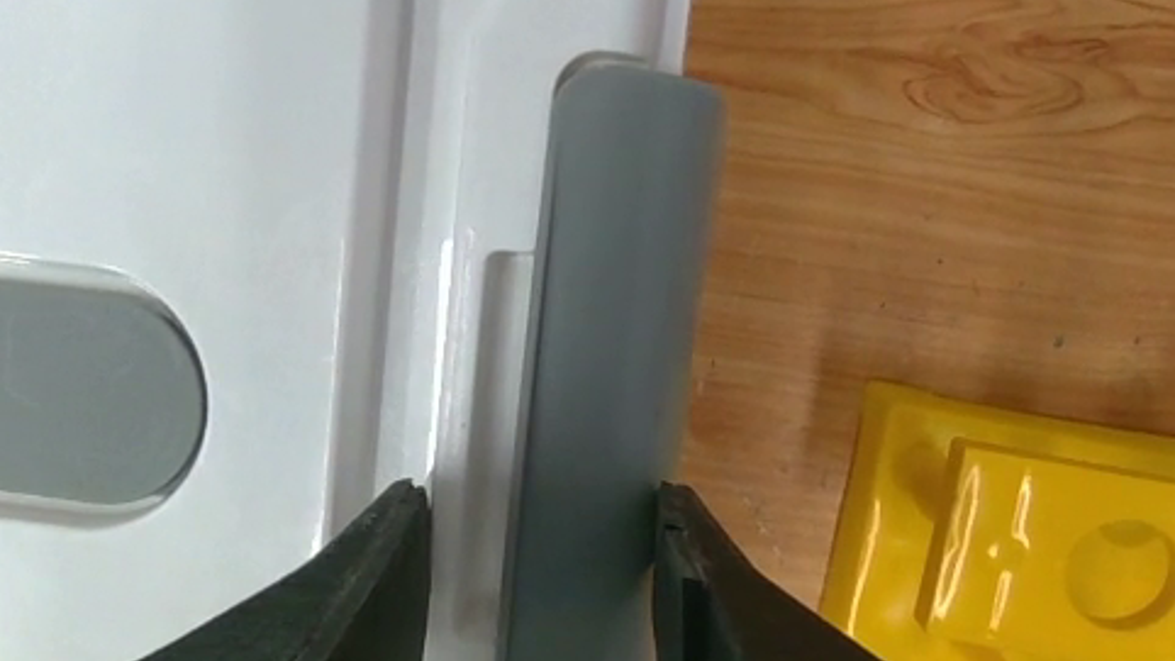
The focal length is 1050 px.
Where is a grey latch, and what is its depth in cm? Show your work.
Position in the image: (635, 115)
Endpoints: (524, 435), (677, 450)
Size in the image = sqrt((677 - 524)^2 + (450 - 435)^2) = 154 px
True size: about 2.1 cm
Depth = focal length * true size / size in the image = 1050 * 2.1 / 154 = 14.3 cm
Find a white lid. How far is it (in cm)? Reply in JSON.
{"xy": [152, 40], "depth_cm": 14.5}
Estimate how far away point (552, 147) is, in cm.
13.7
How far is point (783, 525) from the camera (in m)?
0.30
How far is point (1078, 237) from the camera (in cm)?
28.0
